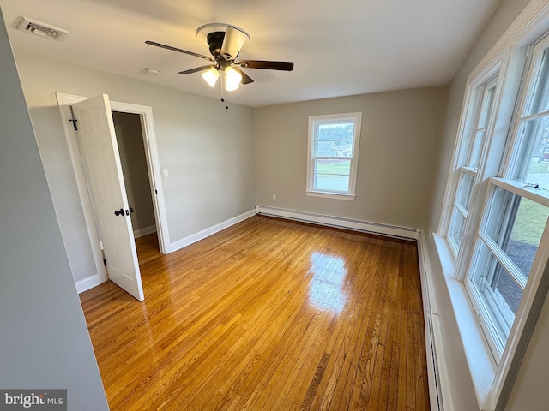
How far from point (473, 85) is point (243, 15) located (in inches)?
73.6

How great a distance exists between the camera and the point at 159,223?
121 inches

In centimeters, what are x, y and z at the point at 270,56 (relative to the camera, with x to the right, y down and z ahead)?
(-4, -140, 200)

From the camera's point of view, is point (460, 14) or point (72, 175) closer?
point (460, 14)

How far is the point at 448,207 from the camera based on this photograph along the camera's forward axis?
216 cm

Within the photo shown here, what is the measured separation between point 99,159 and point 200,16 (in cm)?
159

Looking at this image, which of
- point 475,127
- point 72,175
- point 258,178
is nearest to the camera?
point 475,127

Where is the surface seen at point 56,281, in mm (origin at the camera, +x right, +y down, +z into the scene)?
(-765, 266, 749)

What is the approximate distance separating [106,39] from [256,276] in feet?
8.57

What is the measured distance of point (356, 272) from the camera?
2.71 meters

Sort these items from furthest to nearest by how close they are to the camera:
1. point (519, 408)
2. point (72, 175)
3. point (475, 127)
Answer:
point (72, 175)
point (475, 127)
point (519, 408)

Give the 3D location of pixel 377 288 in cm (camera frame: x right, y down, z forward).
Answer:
(115, 93, 239)

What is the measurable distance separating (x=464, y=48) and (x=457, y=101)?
53 centimetres

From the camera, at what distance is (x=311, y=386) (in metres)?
1.43

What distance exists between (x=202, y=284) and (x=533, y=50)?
3070mm

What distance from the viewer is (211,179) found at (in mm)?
3793

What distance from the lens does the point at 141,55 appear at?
1939 mm

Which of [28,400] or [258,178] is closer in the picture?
[28,400]

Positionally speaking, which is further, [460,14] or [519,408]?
[460,14]

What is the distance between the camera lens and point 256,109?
4484 mm

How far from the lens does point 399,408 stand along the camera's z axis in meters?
1.31

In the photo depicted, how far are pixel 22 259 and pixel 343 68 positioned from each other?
2755mm

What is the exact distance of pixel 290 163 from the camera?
4.40 meters
